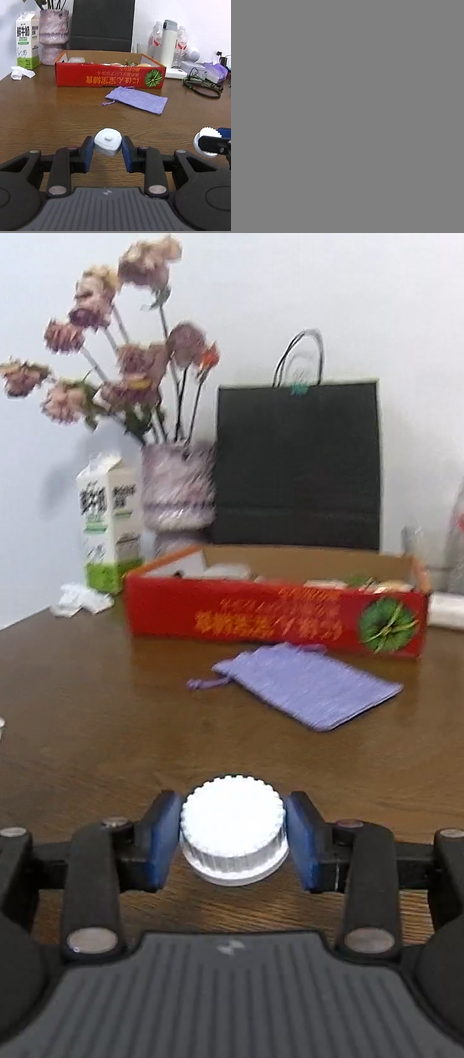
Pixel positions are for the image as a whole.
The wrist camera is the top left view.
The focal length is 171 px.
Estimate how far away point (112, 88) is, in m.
0.48
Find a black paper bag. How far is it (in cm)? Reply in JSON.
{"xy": [103, 23], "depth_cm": 64.1}
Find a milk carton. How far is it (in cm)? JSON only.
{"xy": [26, 41], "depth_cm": 57.1}
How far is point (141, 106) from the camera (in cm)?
39.2
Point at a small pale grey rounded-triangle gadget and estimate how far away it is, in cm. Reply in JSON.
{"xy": [107, 143], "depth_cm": 13.7}
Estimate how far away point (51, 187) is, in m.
0.06
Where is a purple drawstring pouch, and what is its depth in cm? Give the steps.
Pixel: (138, 102)
Endpoints: (110, 92), (164, 106)
Span in pixels = √((164 − 110)² + (106 − 92)²) = 56 px
True span ≈ 14.2 cm
Distance = focal length × true span ÷ span in pixels = 171 × 14.2 ÷ 56 = 43.4 cm
